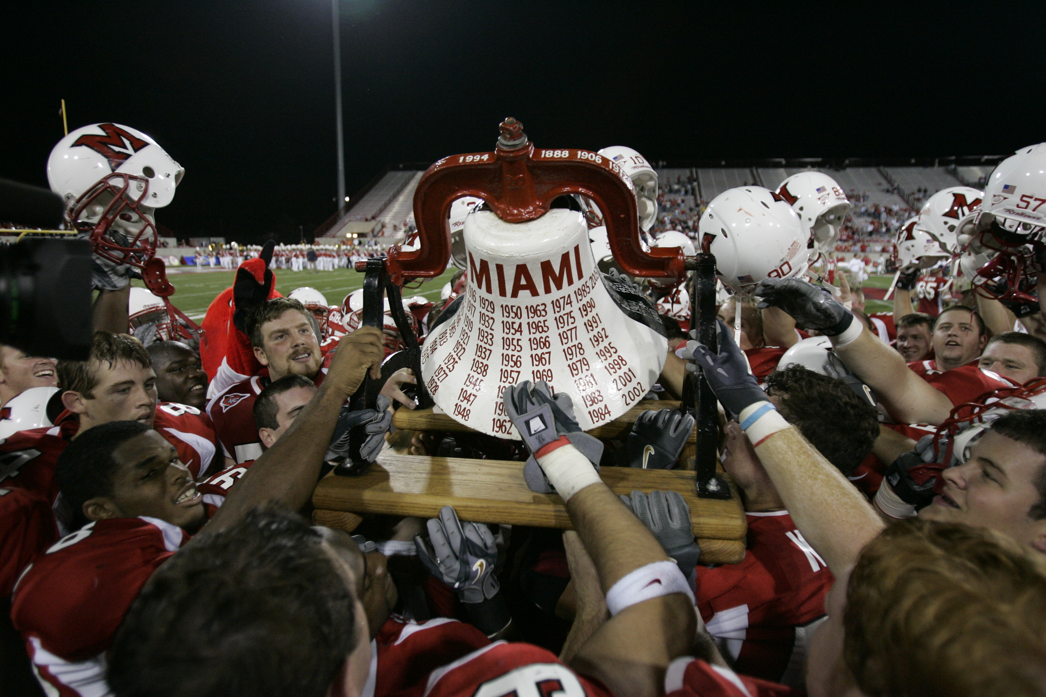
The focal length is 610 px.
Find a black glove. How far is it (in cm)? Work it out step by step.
Position in the image: (466, 566)
Endpoints: (439, 509), (501, 629)
Size in the image = √((501 − 439)² + (629 − 509)²) = 135 px
Physical size ≈ 20.3 cm
Distance = focal length × physical size / size in the image = 610 × 20.3 / 135 = 91.7 cm
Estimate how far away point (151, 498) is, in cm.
112.7
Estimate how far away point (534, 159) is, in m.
0.89
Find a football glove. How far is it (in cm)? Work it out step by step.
Position in the image: (658, 439)
Endpoints: (629, 464), (688, 414)
Size in the image = √((688 − 629)² + (464 − 414)²) = 77 px
Physical size ≈ 13.9 cm
Distance = focal length × physical size / size in the image = 610 × 13.9 / 77 = 110.1 cm
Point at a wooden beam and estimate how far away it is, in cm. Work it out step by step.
Position in the image: (504, 494)
Endpoints: (319, 485), (743, 510)
Size in the image = √((743 − 319)² + (510 − 485)²) = 425 px
Physical size ≈ 65.5 cm
Distance = focal length × physical size / size in the image = 610 × 65.5 / 425 = 94.0 cm
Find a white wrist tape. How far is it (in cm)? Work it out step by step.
Position in the image: (647, 585)
Endpoints: (607, 598), (682, 575)
Size in the image = √((682 − 607)² + (598 − 575)²) = 78 px
Physical size ≈ 9.5 cm
Distance = focal length × physical size / size in the image = 610 × 9.5 / 78 = 74.3 cm
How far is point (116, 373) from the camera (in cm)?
149.2
